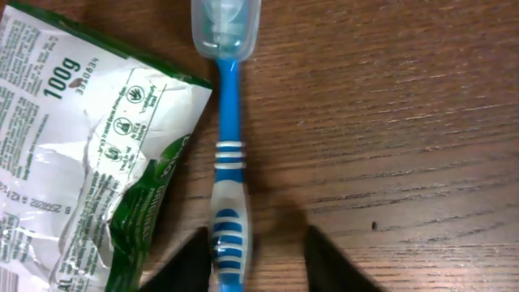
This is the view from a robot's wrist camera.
[request] If this picture were rotated 180 degrees, would the crumpled green-and-white pouch at x=90, y=154 end up to the right or left of the blue-and-white toothbrush at x=229, y=154?
[reply] right
[request] Scanning the image right to left, which of the blue-and-white toothbrush at x=229, y=154 or the crumpled green-and-white pouch at x=90, y=154 would the arm reach last?
[reply] the crumpled green-and-white pouch
